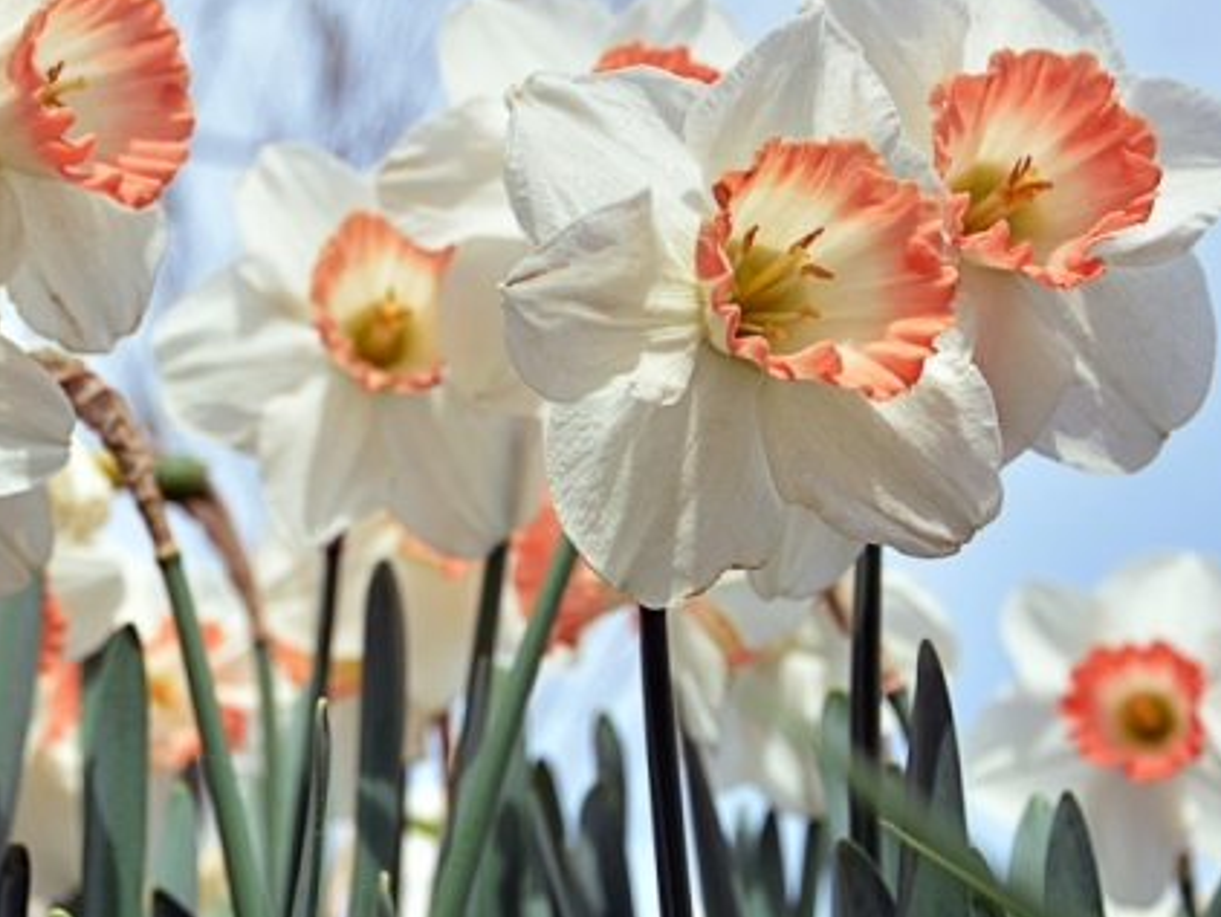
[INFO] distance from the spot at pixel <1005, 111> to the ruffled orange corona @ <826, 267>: 51 mm.
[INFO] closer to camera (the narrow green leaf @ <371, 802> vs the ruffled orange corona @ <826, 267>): The ruffled orange corona.
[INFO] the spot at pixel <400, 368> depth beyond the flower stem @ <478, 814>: 113 mm.
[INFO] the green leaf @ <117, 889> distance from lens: 524 mm.
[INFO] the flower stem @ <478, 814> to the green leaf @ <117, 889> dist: 84 mm.
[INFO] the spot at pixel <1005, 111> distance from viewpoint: 459 mm.
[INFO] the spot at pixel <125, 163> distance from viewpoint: 469 mm.
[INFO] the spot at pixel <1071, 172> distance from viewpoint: 455 mm.
